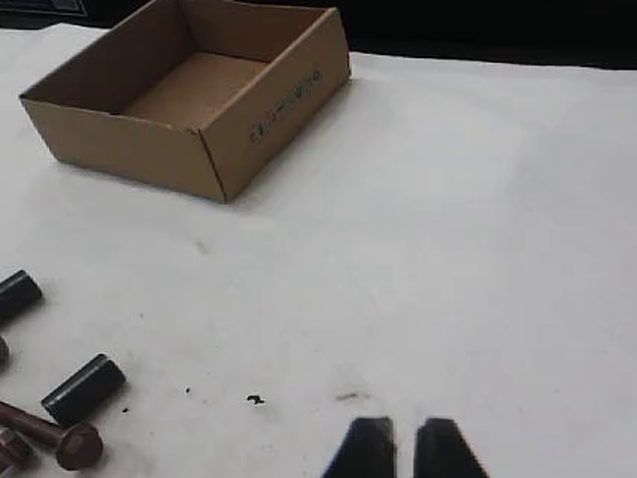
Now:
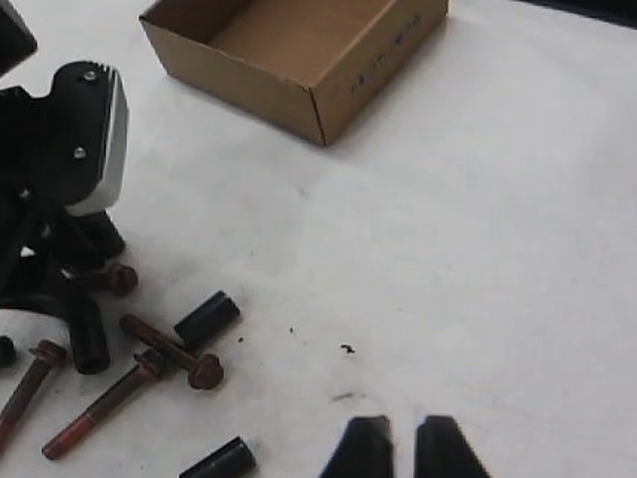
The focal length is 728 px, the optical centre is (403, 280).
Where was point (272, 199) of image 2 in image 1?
[167, 260]
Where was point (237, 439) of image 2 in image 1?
out of view
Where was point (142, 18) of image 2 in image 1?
[22, 97]
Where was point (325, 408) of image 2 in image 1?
[231, 472]
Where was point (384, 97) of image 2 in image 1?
[289, 152]
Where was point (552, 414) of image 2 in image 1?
[505, 439]
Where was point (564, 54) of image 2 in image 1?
[472, 94]
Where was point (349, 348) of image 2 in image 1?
[258, 399]
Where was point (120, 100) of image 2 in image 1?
moved
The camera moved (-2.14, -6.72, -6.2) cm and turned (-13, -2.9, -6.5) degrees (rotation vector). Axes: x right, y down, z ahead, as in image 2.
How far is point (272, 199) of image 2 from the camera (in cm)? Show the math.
Same point in image 1: (167, 260)
Lens distortion: small
Corrected for the turn = (167, 260) rotated by (13, 2.9, 6.5) degrees = (213, 67)
Disparity in y = 67 − 199 = -132 px
Pixels from centre = 67 − 280 = -213 px
Depth = (focal length × move down − pixels from centre × move ahead) ÷ disparity = (728 × (-6.72) − (-213) × (-6.2)) ÷ (-132) = (-4892.16 − 1320.6) ÷ (-132) = -6212.76 ÷ (-132) = 47.1 cm
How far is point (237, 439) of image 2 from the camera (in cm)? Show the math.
Same point in image 1: out of view, so can't triangulate
Estimated depth ≈ 37.2 cm
